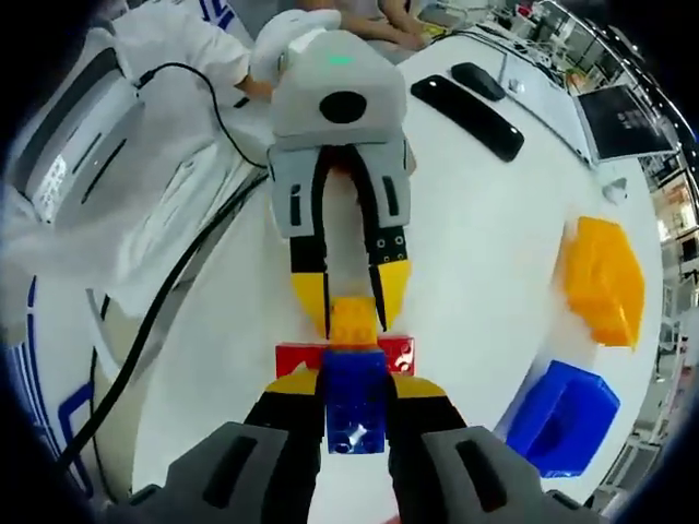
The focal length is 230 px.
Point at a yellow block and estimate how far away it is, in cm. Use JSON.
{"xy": [353, 320], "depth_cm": 14.8}
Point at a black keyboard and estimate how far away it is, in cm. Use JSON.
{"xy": [481, 115], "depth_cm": 23.4}
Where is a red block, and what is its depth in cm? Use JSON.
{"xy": [293, 357], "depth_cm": 14.9}
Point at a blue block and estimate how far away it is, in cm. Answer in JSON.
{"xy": [354, 412], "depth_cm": 9.9}
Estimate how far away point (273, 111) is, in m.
0.092
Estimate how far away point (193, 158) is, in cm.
28.3
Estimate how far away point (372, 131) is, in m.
0.122
